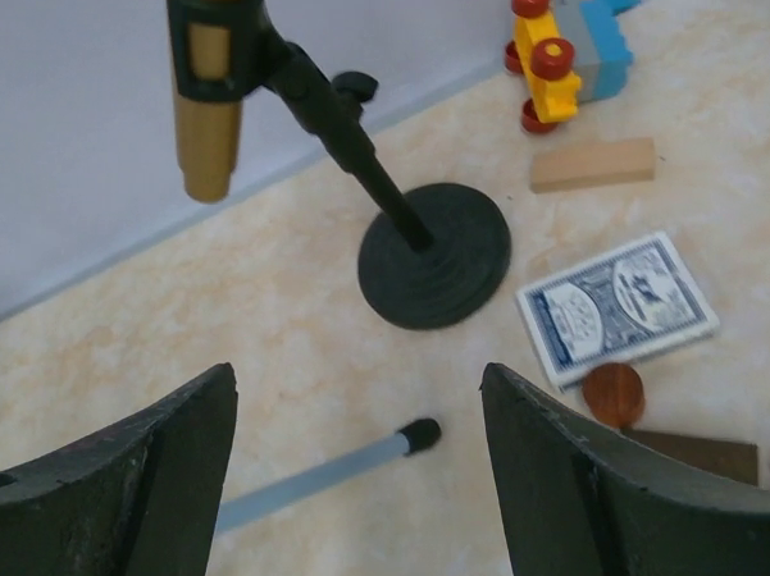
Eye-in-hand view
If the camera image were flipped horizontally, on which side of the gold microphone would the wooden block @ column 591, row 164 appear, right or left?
Left
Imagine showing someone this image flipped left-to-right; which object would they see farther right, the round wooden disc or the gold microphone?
The gold microphone
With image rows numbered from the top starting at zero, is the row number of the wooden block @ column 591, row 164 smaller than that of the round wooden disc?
Yes
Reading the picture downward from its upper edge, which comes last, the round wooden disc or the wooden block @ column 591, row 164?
The round wooden disc
